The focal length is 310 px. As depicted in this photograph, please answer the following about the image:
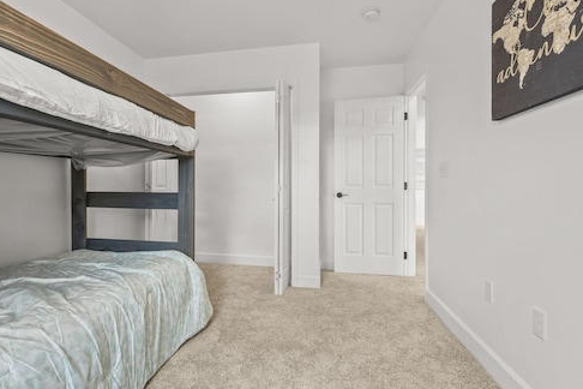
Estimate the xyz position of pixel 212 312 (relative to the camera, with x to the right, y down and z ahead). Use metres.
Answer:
(-0.58, 0.85, 2.18)

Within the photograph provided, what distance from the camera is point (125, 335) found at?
1231mm

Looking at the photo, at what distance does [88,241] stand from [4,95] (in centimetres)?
170

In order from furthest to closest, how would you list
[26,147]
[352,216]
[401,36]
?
1. [352,216]
2. [401,36]
3. [26,147]

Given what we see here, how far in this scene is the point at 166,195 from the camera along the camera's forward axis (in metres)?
2.00

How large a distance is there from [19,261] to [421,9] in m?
3.45

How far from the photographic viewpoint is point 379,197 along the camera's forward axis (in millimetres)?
3573

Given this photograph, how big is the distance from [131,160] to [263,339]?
59.1 inches

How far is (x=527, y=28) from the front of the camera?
1.44 m

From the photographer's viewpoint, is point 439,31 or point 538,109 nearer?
point 538,109

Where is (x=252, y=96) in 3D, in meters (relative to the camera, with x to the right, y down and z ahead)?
(-0.52, -1.24, 3.92)

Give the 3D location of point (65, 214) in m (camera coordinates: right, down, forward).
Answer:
(-1.78, 0.16, 2.25)

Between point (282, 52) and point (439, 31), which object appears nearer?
point (439, 31)

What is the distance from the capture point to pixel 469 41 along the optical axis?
2.02 metres

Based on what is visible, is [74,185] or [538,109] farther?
[74,185]

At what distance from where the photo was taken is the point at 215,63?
3176 mm

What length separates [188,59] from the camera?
3219mm

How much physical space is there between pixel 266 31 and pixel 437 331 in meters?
2.71

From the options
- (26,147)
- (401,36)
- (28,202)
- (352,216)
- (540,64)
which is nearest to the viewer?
(540,64)

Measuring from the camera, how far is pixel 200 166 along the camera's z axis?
13.1ft

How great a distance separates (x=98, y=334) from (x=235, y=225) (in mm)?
2857

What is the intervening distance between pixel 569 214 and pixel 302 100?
2.26 m

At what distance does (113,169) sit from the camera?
9.81ft
